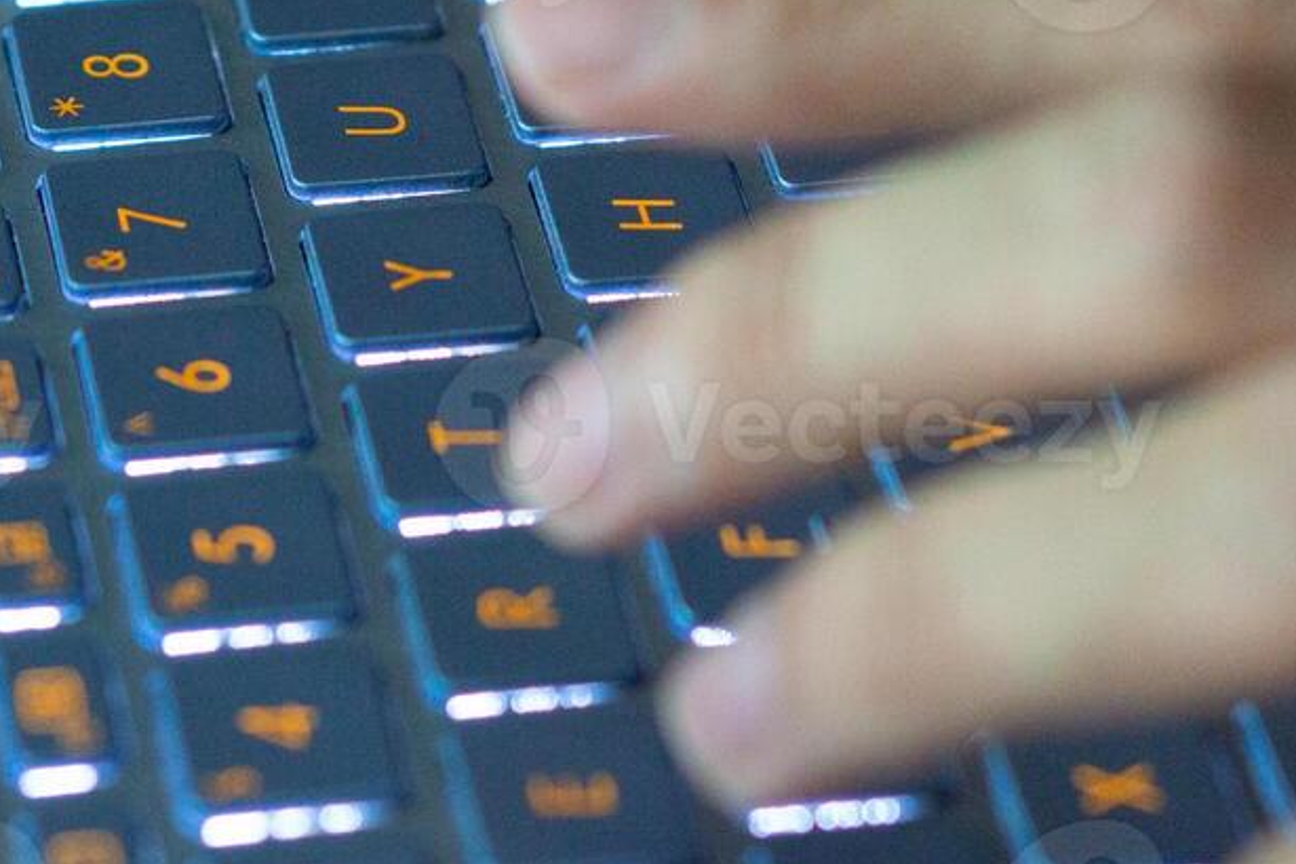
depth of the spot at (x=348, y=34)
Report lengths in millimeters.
344
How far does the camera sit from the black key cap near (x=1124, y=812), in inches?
11.7
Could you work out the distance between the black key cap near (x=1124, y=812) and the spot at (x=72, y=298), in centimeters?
7.5
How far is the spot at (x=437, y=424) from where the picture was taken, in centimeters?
31.6
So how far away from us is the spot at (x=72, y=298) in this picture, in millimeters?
321
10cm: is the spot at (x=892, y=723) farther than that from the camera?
Yes
